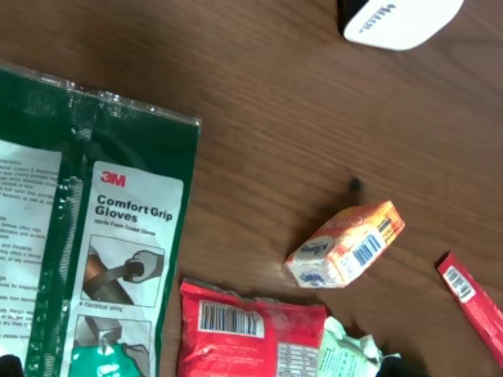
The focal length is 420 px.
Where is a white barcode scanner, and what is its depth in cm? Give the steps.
Position in the image: (391, 25)
Endpoints: (342, 25), (444, 25)
Span in the image = 444 - 342 = 102 px
Actual span ≈ 8.3 cm
Distance = focal length · actual span / span in the image = 420 · 8.3 / 102 = 34.2 cm
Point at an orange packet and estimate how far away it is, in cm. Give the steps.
Position in the image: (354, 237)
Endpoints: (302, 286), (391, 202)
Span in the image = √((391 - 302)² + (286 - 202)²) = 122 px
Actual span ≈ 8.6 cm
Distance = focal length · actual span / span in the image = 420 · 8.6 / 122 = 29.6 cm
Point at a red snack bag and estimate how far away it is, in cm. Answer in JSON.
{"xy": [251, 339], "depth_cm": 26.5}
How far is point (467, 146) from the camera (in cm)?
40.9
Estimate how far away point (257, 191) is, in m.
0.315
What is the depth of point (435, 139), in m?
0.392
